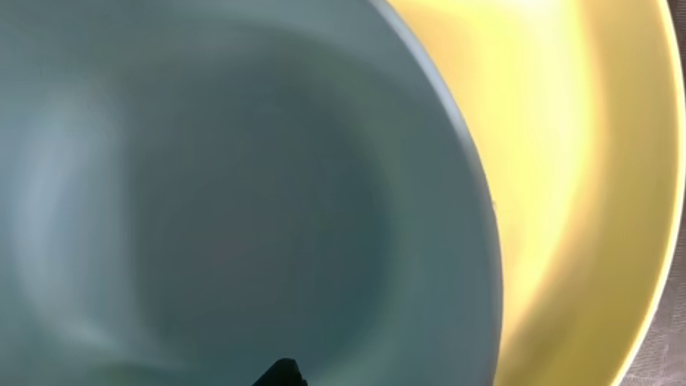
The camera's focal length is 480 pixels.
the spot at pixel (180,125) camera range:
11.6cm
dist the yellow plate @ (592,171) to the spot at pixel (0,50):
13.7cm
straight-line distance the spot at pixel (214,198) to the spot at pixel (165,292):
2.8cm
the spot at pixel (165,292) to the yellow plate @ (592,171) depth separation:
2.1cm
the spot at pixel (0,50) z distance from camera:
11.7cm
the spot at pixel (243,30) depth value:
10.9cm
